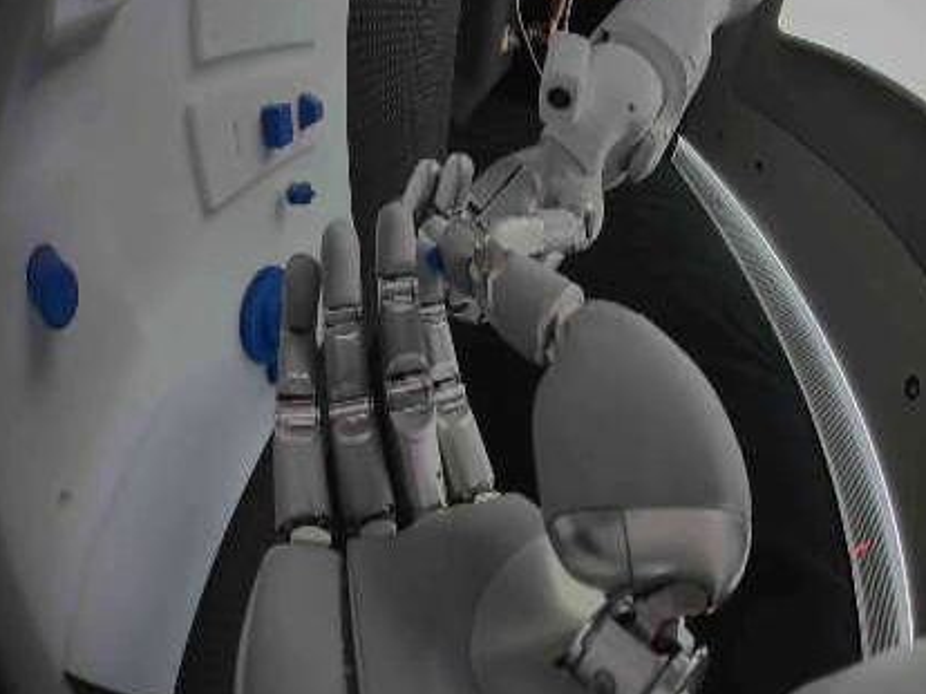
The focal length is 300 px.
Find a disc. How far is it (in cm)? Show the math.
Location: (265, 321)
Endpoints: (257, 362), (264, 266)
Size in the image = √((264 - 257)² + (362 - 266)²) = 96 px
True size ≈ 5.7 cm
Depth = focal length · true size / size in the image = 300 · 5.7 / 96 = 17.8 cm
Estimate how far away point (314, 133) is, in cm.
19.9
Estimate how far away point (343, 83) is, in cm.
22.2
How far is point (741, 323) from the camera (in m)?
1.30
